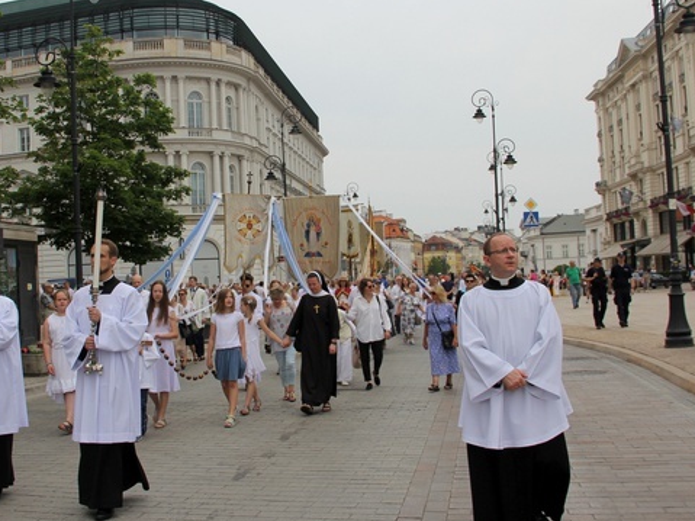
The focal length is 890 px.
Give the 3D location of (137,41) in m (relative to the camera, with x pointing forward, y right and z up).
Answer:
(59.54, -14.29, 14.88)

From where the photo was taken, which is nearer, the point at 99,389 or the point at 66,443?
the point at 99,389

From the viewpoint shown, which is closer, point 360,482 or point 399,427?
point 360,482

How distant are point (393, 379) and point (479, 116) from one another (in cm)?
1913

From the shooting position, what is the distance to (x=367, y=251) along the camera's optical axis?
2424 centimetres

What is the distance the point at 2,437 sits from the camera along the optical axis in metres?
7.18

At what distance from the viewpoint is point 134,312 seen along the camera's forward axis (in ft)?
22.7

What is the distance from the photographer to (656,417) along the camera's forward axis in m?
10.4

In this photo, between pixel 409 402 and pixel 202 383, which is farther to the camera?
pixel 202 383

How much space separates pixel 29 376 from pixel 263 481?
10.8 meters

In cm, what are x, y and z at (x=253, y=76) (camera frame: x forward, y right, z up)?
(6518, -697, 1359)

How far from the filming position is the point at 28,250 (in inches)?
817

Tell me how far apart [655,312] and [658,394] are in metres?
19.2

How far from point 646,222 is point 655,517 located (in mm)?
76778

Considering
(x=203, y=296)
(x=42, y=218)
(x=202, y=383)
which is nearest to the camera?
(x=202, y=383)

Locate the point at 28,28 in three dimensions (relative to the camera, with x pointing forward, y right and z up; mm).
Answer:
(63489, -23289, 16932)

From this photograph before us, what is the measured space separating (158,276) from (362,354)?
3558 millimetres

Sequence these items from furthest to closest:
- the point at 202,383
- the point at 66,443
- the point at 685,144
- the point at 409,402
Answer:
the point at 685,144, the point at 202,383, the point at 409,402, the point at 66,443

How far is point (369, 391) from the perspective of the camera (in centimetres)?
1419

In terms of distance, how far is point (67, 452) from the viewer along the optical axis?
371 inches

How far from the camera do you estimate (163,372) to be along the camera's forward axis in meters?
11.1

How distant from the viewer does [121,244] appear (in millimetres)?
31077

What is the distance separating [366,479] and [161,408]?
432 centimetres
